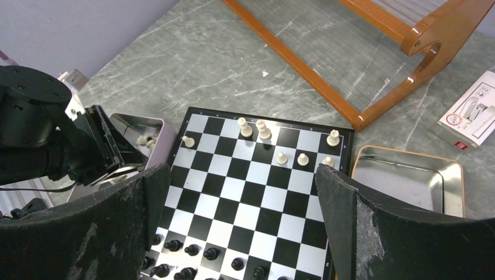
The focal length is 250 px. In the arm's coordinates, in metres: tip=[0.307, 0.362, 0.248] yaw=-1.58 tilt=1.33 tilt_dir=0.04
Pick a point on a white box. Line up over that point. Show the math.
White box: pixel (476, 111)
Going straight down, the gripper lands at: (281, 222)
Gap right in the image ≈ 0.265 m
Gap up in the image ≈ 0.129 m
Image right, in the arm's axes = (cos(yaw), sin(yaw)) = (cos(-1.58), sin(-1.58)) = (-0.009, -1.000)
Image up, in the arm's axes = (-sin(yaw), cos(yaw)) = (1.000, -0.009)
Move = gap right × image right + gap up × image up = 0.265 × (-0.009, -1.000) + 0.129 × (1.000, -0.009) = (0.127, -0.266) m
New position = tip + move = (0.307, 0.362) + (0.127, -0.266) = (0.434, 0.096) m
Distance to move = √(0.127² + (-0.266)²) = 0.295 m
Lined up before the move (within 0.02 m)? 0.295 ≥ 0.02, so no
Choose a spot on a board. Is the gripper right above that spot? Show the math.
Board: pixel (257, 199)
Going straight down, the gripper lands at: (281, 222)
Gap right in the image ≈ -0.032 m
Gap up in the image ≈ 0.032 m
Image right, in the arm's axes = (cos(yaw), sin(yaw)) = (cos(-1.58), sin(-1.58)) = (-0.009, -1.000)
Image up, in the arm's axes = (-sin(yaw), cos(yaw)) = (1.000, -0.009)
Move = gap right × image right + gap up × image up = -0.032 × (-0.009, -1.000) + 0.032 × (1.000, -0.009) = (0.032, 0.032) m
New position = tip + move = (0.307, 0.362) + (0.032, 0.032) = (0.339, 0.394) m
Distance to move = √(0.032² + 0.032²) = 0.045 m
Lined up (within 0.02 m)? 0.045 ≥ 0.02, so no
